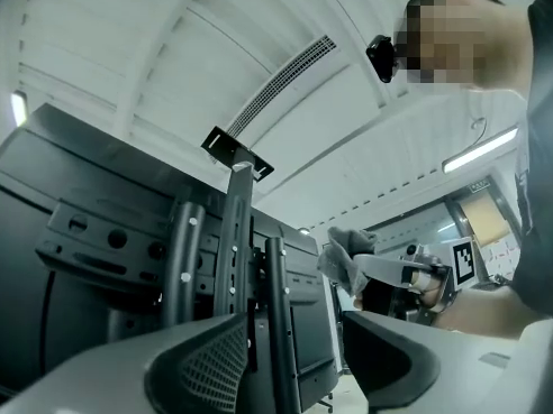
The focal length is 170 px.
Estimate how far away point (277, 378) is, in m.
0.283
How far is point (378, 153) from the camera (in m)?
1.911
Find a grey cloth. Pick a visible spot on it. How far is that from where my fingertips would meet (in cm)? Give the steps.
Where the fingertips would meet: pixel (306, 310), depth ≈ 11.0 cm
Grey cloth: pixel (335, 263), depth ≈ 18.3 cm
Ahead = object depth − fingertip depth = 18.3 − 11.0 = 7.3 cm
Right of the fingertips ≈ 3.7 cm
Down from the fingertips ≈ -2.0 cm
Total distance = √(ahead² + right² + down²) = √(7.3² + 3.7² + (-2.0)²) = 8.4 cm
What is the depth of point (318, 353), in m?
0.564
